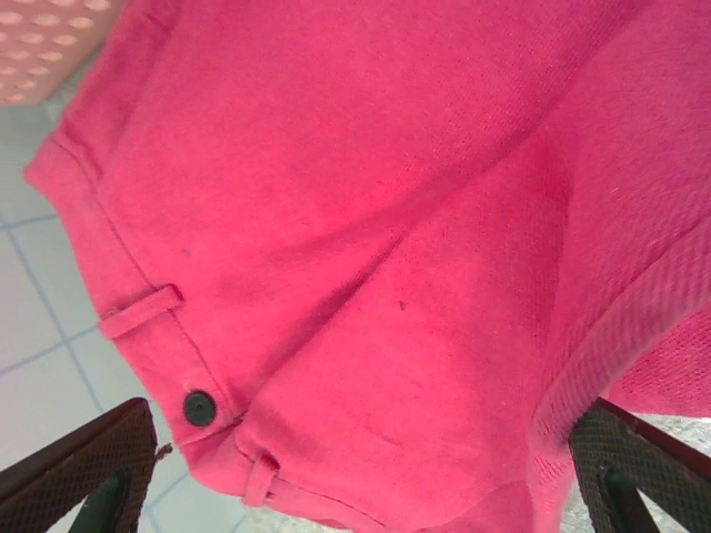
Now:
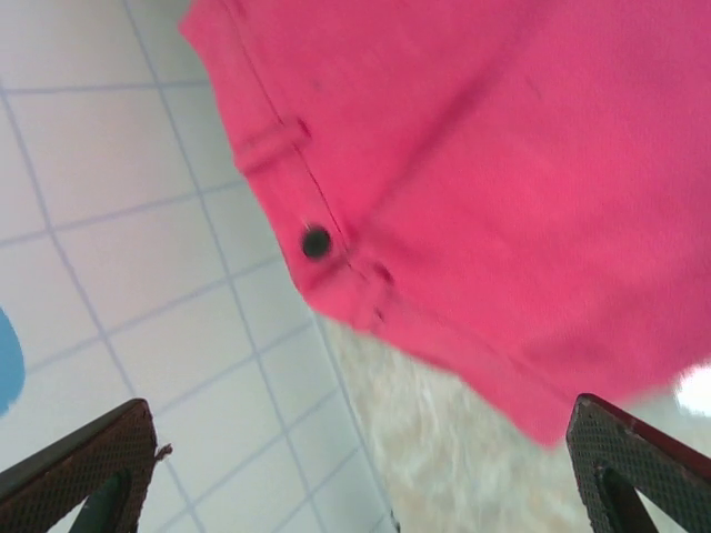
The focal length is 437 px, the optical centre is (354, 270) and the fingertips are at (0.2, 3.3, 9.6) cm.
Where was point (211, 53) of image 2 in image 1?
[64, 207]
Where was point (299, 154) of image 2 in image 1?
[173, 318]
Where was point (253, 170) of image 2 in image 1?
[123, 335]
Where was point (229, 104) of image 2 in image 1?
[89, 262]
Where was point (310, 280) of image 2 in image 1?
[196, 451]
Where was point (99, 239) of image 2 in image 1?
out of view
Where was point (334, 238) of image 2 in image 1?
[220, 405]
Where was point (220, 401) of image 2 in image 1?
out of view
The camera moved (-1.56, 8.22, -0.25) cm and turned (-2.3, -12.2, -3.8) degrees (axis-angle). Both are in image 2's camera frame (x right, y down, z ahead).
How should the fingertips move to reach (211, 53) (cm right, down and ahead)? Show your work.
In image 1: (64, 207)
Lens distortion: small
With the camera's turn undone = (64, 207) rotated by (2.3, 12.2, 3.8) degrees = (186, 182)
Shift in y = 182 − 53 = 129 px
Pixels from centre = 182 − 270 = -88 px
Depth = (focal length × move down − pixels from centre × move ahead) / shift = (437 × 8.22 − (-88) × (-0.25)) / 129 = (3592.14 − 22) / 129 = 3570.14 / 129 = 27.7 cm
Right of the camera = (x − centre x) × depth / focal length = (211 − 354) × 27.7 / 437 = -9.1 cm
Down from the camera = (y − centre y) × depth / focal length = (53 − 270) × 27.7 / 437 = -13.8 cm
Offset = (right, down, depth) − fingertips = (-9.1, -13.8, 27.7) − (0.2, 3.3, 9.6) = (-9.3, -17.1, 18.1) cm
Is that point where the fingertips would close? no
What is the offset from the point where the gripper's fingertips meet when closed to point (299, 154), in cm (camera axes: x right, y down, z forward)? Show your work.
In image 1: (173, 318)
Lens distortion: small
With the camera's turn undone = (173, 318) rotated by (2.3, 12.2, 3.8) degrees = (273, 290)
Shift in y = 290 − 154 = 136 px
Pixels from centre = 290 − 270 = 20 px
Depth = (focal length × move down − pixels from centre × move ahead) / shift = (437 × 8.22 − 20 × (-0.25)) / 136 = (3592.14 − (-5)) / 136 = 3597.14 / 136 = 26.4 cm
Right of the camera = (x − centre x) × depth / focal length = (299 − 354) × 26.4 / 437 = -3.3 cm
Down from the camera = (y − centre y) × depth / focal length = (154 − 270) × 26.4 / 437 = -7.0 cm
Offset = (right, down, depth) − fingertips = (-3.3, -7.0, 26.4) − (0.2, 3.3, 9.6) = (-3.5, -10.3, 16.8) cm
Is that point where the fingertips would close? no
